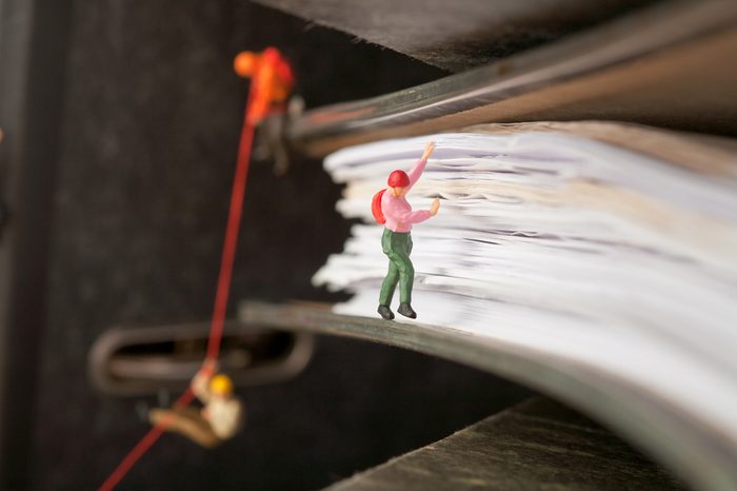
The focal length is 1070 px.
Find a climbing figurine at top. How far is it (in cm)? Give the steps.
Pixel: (400, 234)
Endpoints: (392, 318), (427, 143)
Span in pixels = sqrt((427 - 392)**2 + (318 - 143)**2) = 178 px
True span ~ 2.1 cm
Depth = focal length * true span / span in pixels = 1070 * 2.1 / 178 = 12.6 cm
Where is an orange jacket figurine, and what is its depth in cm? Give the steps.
Pixel: (265, 81)
Endpoints: (261, 52), (270, 113)
Span in pixels = sqrt((270 - 261)**2 + (113 - 52)**2) = 62 px
True span ~ 1.0 cm
Depth = focal length * true span / span in pixels = 1070 * 1.0 / 62 = 17.3 cm
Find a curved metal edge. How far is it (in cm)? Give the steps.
Pixel: (184, 332)
Endpoints: (87, 359), (311, 355)
Span in pixels = sqrt((311 - 87)**2 + (359 - 355)**2) = 224 px
True span ~ 3.9 cm
Depth = focal length * true span / span in pixels = 1070 * 3.9 / 224 = 18.6 cm
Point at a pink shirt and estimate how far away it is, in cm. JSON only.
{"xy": [403, 208], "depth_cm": 12.4}
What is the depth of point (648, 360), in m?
0.102
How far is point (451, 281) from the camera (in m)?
0.124
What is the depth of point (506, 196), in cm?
11.8
